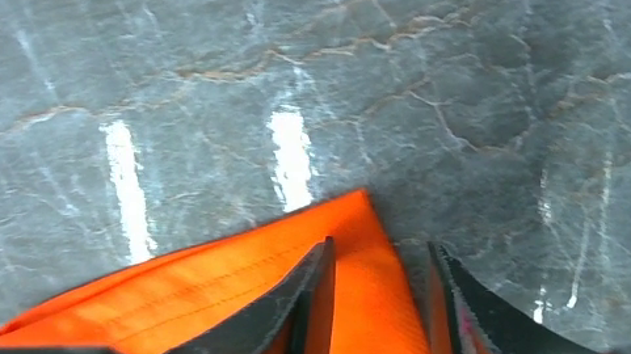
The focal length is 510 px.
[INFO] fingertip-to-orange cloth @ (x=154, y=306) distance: 82 mm
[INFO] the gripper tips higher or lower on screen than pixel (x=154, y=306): higher
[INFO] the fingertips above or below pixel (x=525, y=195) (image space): below
